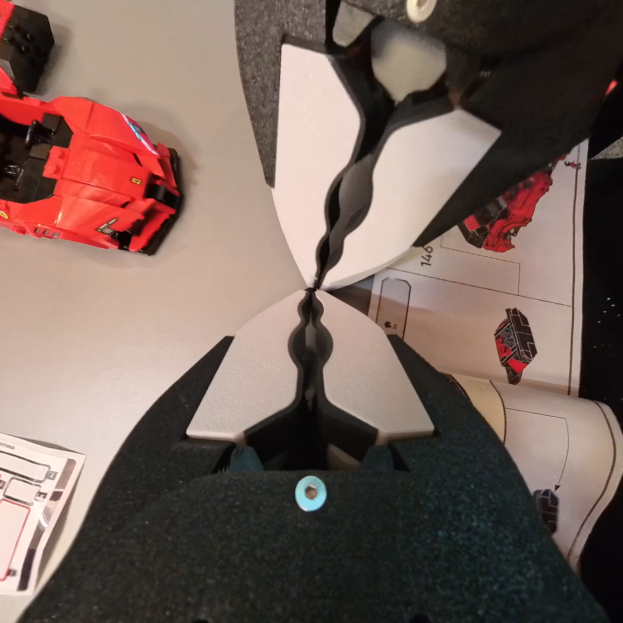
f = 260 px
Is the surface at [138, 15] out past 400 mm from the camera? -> Nope.
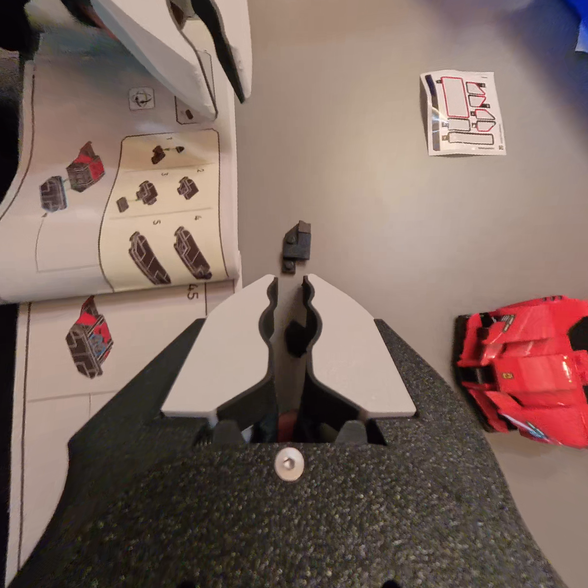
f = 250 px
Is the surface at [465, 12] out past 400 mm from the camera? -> Nope.
